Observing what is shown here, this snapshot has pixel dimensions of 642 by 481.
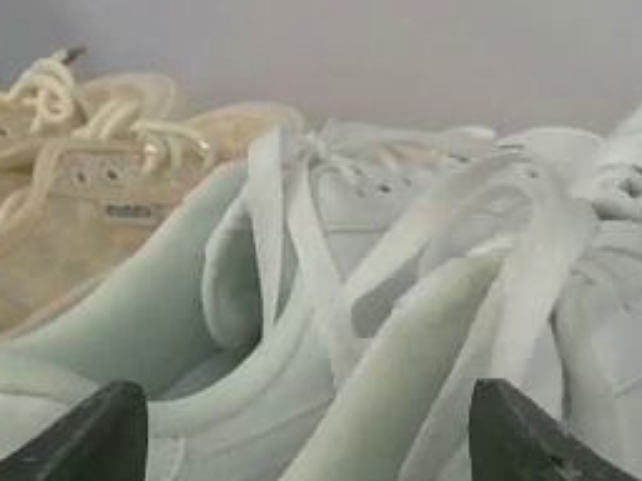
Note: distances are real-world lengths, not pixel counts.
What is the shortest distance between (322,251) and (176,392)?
0.06 meters

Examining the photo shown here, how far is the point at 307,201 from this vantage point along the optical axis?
0.791 ft

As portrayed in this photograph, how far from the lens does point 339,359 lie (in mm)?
223

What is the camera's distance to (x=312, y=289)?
23.4 centimetres

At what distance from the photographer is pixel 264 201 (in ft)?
0.79

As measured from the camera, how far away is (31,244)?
13.29 inches

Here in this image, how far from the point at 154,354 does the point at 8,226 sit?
100 millimetres

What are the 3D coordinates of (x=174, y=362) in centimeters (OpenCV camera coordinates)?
(-4.0, 3.3, 26.8)

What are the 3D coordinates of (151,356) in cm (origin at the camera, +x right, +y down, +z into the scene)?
(-4.5, 3.1, 26.3)

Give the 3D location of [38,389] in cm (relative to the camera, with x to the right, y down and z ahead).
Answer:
(-5.6, 3.0, 19.4)

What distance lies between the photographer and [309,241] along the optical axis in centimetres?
23.8

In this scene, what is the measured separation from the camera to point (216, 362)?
0.28m

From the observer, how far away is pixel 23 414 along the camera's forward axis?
0.630ft

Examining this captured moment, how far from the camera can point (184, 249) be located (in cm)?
26.5

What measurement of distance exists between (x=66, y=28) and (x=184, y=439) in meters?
0.49

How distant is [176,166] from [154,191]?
22 millimetres
